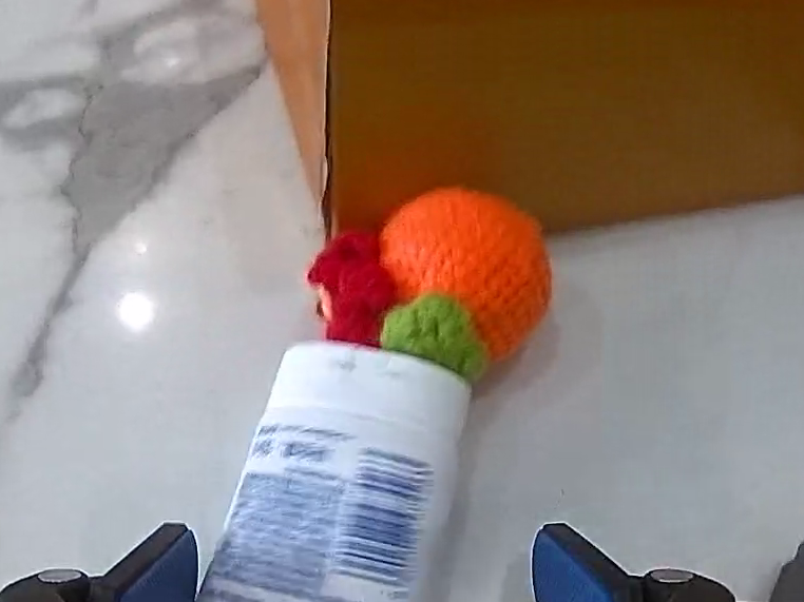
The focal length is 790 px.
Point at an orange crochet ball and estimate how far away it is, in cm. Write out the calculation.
Position in the image: (457, 241)
Edge pixels: (395, 213), (545, 310)
Apparent size = √((545 − 395)² + (310 − 213)²) = 179 px
Physical size ≈ 4.0 cm
Depth = focal length × physical size / apparent size = 790 × 4.0 / 179 = 17.7 cm
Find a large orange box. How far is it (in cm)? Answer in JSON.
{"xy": [591, 37], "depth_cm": 15.0}
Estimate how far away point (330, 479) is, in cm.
15.1
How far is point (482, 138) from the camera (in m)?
0.17
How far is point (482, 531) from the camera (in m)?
0.17
